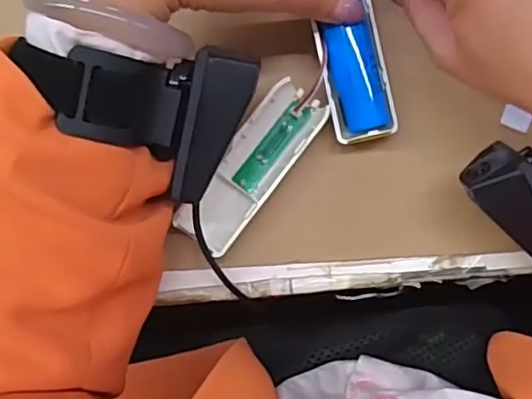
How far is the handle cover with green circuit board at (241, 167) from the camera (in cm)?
31.9
